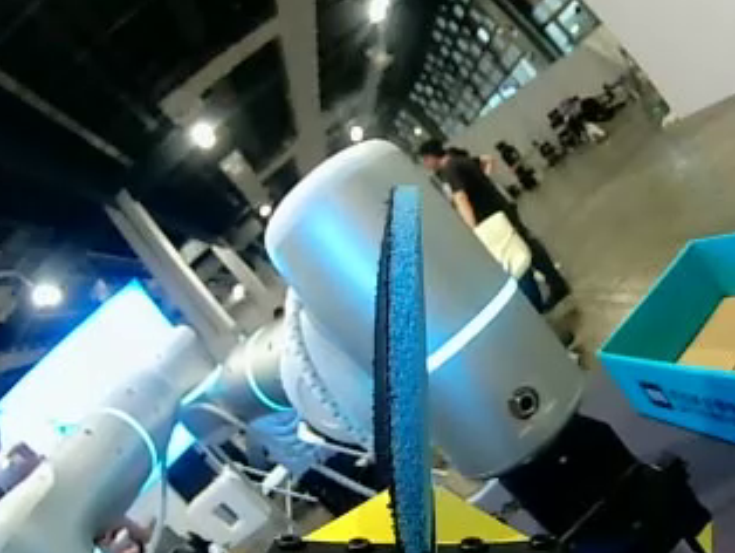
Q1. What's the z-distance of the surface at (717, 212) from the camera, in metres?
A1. Close to 2.70 m.

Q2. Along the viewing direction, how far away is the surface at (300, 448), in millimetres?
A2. Its depth is about 3102 mm.

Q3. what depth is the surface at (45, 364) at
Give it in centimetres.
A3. 157 cm, roughly.

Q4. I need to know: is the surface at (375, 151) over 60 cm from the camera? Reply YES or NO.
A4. NO.

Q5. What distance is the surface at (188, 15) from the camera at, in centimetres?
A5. Looks like 514 cm.

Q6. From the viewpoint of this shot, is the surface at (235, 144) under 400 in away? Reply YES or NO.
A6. YES.

